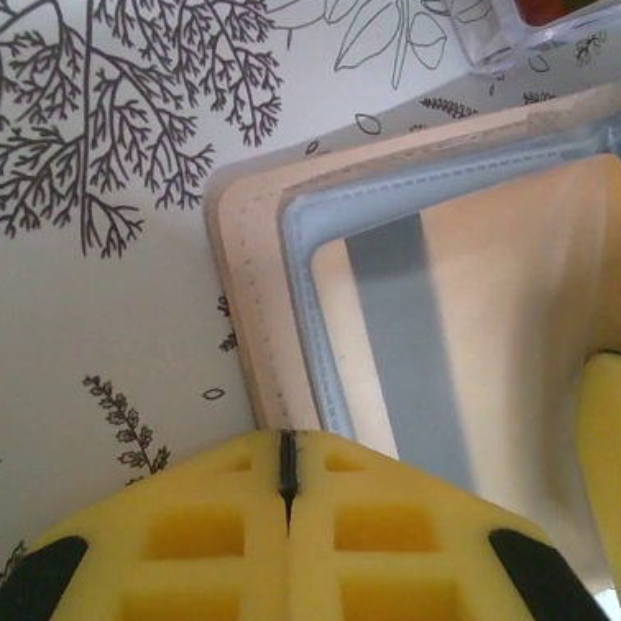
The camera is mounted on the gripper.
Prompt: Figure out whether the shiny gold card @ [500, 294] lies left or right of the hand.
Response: Right

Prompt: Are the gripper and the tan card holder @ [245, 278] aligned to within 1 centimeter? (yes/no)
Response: No

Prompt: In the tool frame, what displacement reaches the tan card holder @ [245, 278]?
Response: Left by 0.6 centimeters, up by 2.4 centimeters and forward by 1.1 centimeters

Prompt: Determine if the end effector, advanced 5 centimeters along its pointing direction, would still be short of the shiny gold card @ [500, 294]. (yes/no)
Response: No

